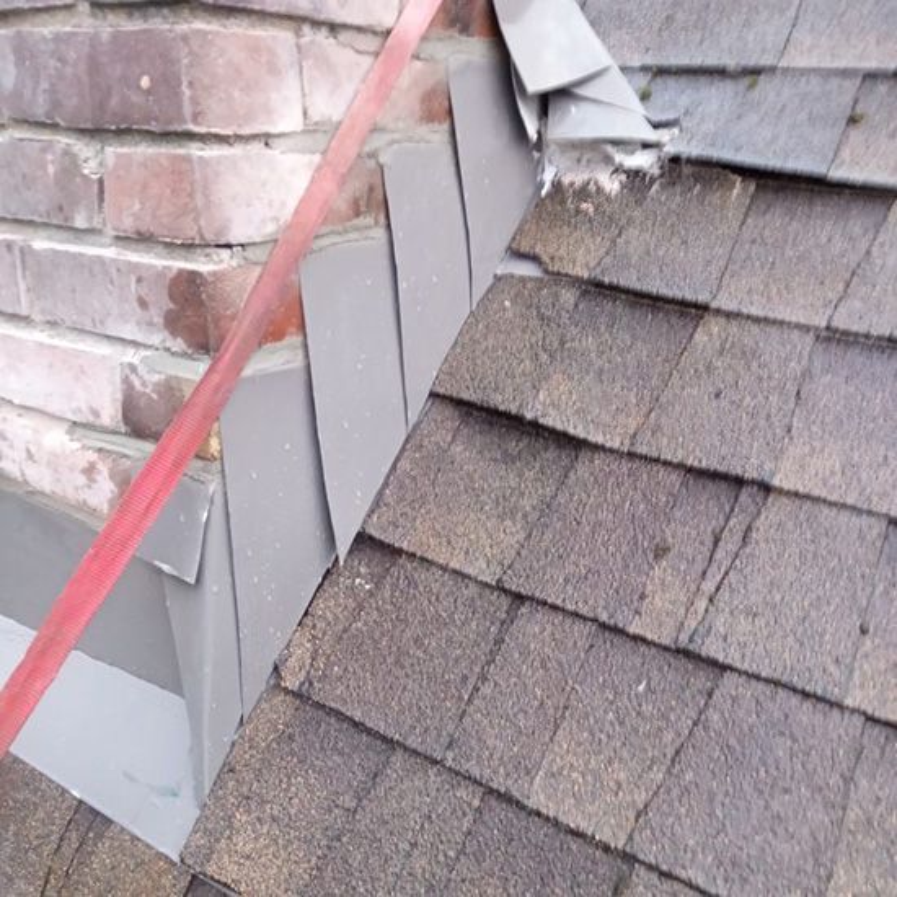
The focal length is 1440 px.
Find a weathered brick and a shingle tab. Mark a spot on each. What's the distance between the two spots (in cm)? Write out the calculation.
Weathered brick: pixel (141, 296), depth ≈ 106.0 cm
Shingle tab: pixel (759, 118), depth ≈ 119.5 cm
Offset across the image ≈ 51.1 cm
Depth offset = 119.5 - 106.0 = 13.5 cm
Straight-line distance = √(offset across the image² + depth offset²) = √(51.1² + 13.5²) = 52.9 cm
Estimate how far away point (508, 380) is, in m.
1.203
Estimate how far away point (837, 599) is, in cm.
100.5
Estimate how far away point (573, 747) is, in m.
1.037
